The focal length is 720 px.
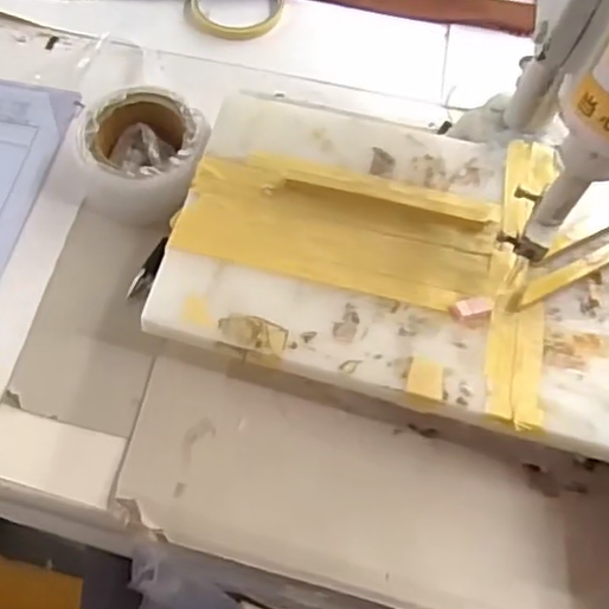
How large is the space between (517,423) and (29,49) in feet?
1.61

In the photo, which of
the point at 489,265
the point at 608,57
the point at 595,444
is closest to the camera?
the point at 608,57

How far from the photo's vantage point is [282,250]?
0.47m

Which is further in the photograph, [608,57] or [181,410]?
[181,410]

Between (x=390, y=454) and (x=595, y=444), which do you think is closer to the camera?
(x=595, y=444)

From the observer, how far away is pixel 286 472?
0.47 metres

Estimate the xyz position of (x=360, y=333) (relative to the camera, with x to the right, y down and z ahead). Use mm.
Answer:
(31, 16, 447)

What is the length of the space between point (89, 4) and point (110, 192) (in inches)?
9.43

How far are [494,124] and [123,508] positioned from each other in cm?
36.6

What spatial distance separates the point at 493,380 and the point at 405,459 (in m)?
0.08

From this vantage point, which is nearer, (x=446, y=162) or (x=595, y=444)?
(x=595, y=444)

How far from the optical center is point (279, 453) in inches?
18.61

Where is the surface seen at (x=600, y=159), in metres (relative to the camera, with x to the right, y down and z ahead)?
(0.140, -0.072, 0.372)

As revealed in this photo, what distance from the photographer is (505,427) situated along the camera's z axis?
1.430 ft

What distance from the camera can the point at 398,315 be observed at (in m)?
0.46

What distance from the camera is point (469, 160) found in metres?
0.52

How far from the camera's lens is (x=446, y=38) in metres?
0.65

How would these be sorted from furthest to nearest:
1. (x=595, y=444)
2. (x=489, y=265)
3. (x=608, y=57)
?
(x=489, y=265) → (x=595, y=444) → (x=608, y=57)

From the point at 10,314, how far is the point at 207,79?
27.0 centimetres

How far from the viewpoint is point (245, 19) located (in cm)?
63.8

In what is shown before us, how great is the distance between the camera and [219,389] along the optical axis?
0.48 m

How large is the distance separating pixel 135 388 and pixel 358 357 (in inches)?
5.78

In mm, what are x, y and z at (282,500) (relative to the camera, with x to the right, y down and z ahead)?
(-16, 118, 459)
